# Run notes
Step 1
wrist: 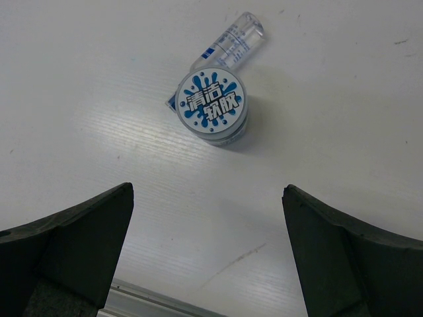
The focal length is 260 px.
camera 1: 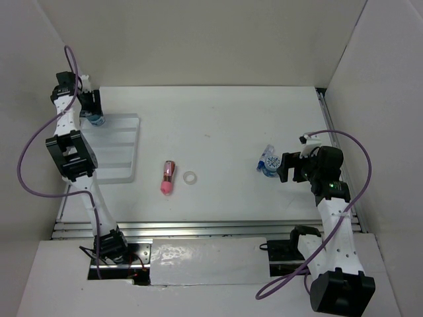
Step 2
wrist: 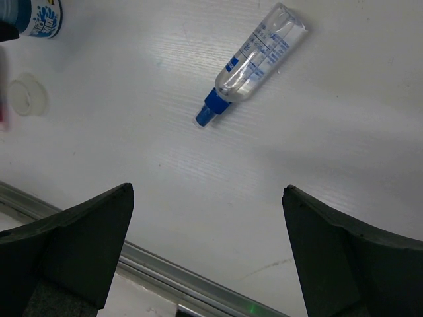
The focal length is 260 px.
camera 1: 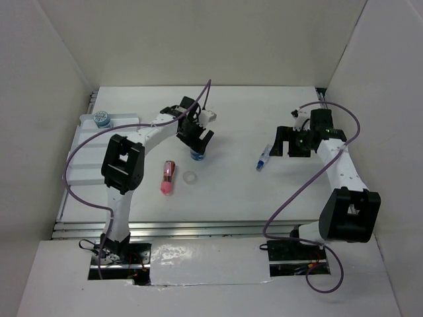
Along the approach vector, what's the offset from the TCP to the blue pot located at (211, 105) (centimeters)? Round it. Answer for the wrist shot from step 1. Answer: 10 cm
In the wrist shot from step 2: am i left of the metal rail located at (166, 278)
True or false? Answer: false
